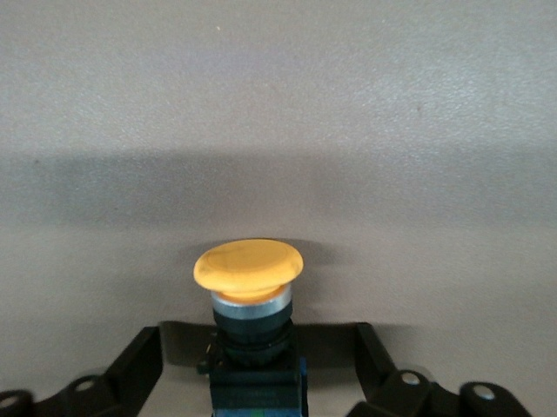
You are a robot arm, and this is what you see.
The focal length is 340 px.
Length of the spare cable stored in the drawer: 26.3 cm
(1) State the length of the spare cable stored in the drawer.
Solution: The spare cable stored in the drawer is 26.3 cm long.
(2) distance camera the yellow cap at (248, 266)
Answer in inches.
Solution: The camera is separated from the yellow cap at (248, 266) by 4.7 inches.
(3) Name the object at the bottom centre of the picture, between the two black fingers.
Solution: A yellow mushroom-head push button
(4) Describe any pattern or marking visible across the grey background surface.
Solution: A darker, blurry horizontal band of shadow runs across the otherwise plain grey surface.
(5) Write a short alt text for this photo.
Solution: A yellow mushroom-shaped push button on a dark base sits between two black gripper fingers in front of a plain grey surface.
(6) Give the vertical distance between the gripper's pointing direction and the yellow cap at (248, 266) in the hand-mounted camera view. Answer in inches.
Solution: From the hand camera's perspective, the yellow cap at (248, 266) is offset from the gripper centerline by 1.8 inches up.
